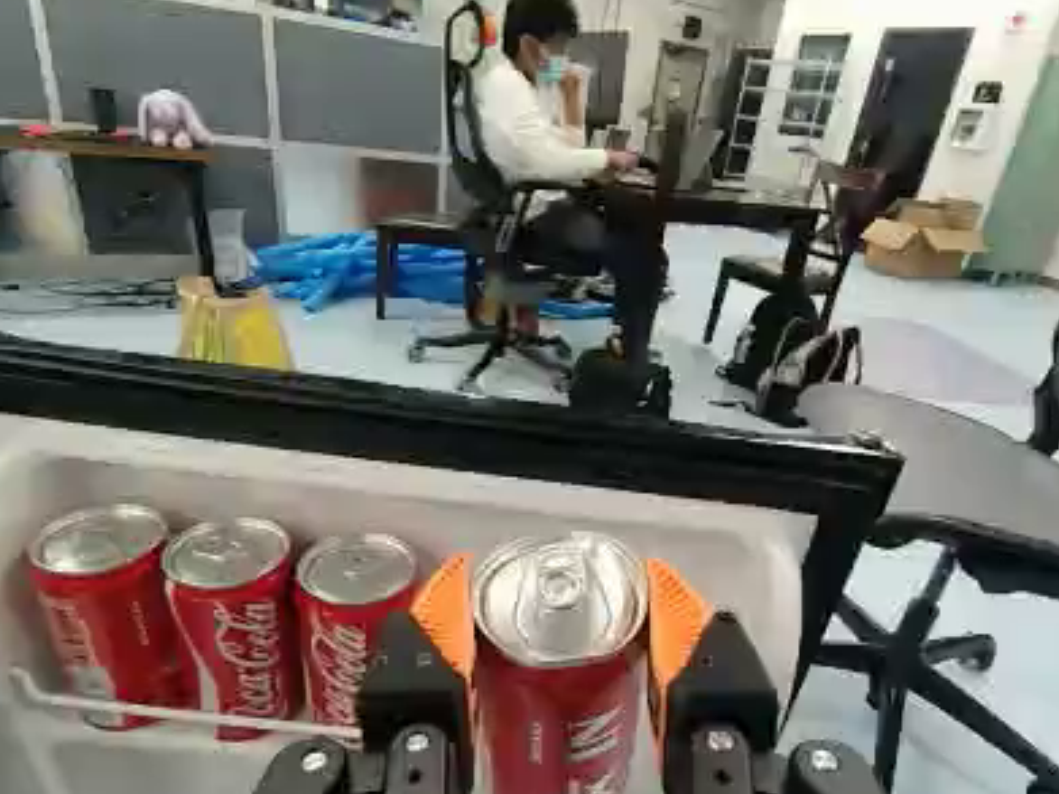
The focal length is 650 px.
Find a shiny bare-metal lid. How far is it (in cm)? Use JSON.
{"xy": [559, 600], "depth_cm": 17.5}
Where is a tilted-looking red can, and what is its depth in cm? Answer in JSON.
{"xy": [96, 556], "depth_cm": 28.8}
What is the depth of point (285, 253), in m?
3.186
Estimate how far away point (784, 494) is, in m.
0.317
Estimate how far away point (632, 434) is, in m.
0.302
